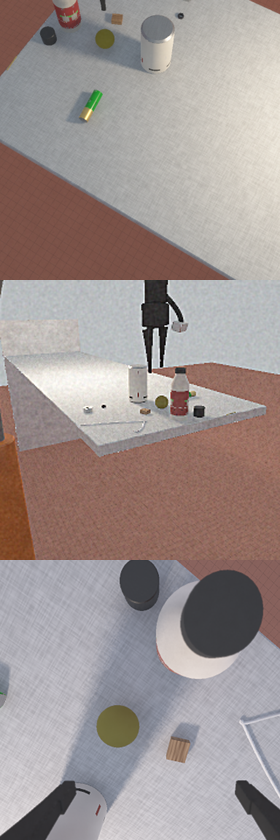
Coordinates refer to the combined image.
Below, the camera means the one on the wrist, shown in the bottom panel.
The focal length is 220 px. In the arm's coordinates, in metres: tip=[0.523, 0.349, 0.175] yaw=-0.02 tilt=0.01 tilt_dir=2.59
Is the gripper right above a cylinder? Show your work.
Cylinder: pixel (140, 583)
Where the gripper would land: (156, 726)
Error right in the image ≈ -0.012 m
Error up in the image ≈ 0.129 m
Image right, in the arm's axes = (cos(yaw), sin(yaw)) = (cos(-0.02), sin(-0.02)) = (1.000, -0.020)
Image up, in the arm's axes = (-sin(yaw), cos(yaw)) = (0.020, 1.000)
Move = error right × image right + error up × image up = -0.012 × (1.000, -0.020) + 0.129 × (0.020, 1.000) = (-0.009, 0.129) m
New position = tip + move = (0.523, 0.349) + (-0.009, 0.129) = (0.514, 0.478) m
Distance to move = √((-0.009)² + 0.129²) = 0.129 m
Lined up (within 0.02 m)? 0.129 ≥ 0.02, so no
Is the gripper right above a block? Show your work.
Block: pixel (178, 749)
Where the gripper would land: (156, 726)
Error right in the image ≈ 0.023 m
Error up in the image ≈ -0.024 m
Image right, in the arm's axes = (cos(yaw), sin(yaw)) = (cos(-0.02), sin(-0.02)) = (1.000, -0.020)
Image up, in the arm's axes = (-sin(yaw), cos(yaw)) = (0.020, 1.000)
Move = error right × image right + error up × image up = 0.023 × (1.000, -0.020) + (-0.024) × (0.020, 1.000) = (0.023, -0.024) m
New position = tip + move = (0.523, 0.349) + (0.023, -0.024) = (0.546, 0.325) m
Distance to move = √(0.023² + (-0.024)²) = 0.033 m
Lined up (within 0.02 m)? 0.033 ≥ 0.02, so no
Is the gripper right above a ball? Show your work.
Ball: pixel (117, 726)
Where the gripper would land: (156, 726)
Error right in the image ≈ -0.035 m
Error up in the image ≈ 0.011 m
Image right, in the arm's axes = (cos(yaw), sin(yaw)) = (cos(-0.02), sin(-0.02)) = (1.000, -0.020)
Image up, in the arm's axes = (-sin(yaw), cos(yaw)) = (0.020, 1.000)
Move = error right × image right + error up × image up = -0.035 × (1.000, -0.020) + 0.011 × (0.020, 1.000) = (-0.035, 0.012) m
New position = tip + move = (0.523, 0.349) + (-0.035, 0.012) = (0.488, 0.361) m
Distance to move = √((-0.035)² + 0.012²) = 0.037 m
Lined up (within 0.02 m)? 0.037 ≥ 0.02, so no
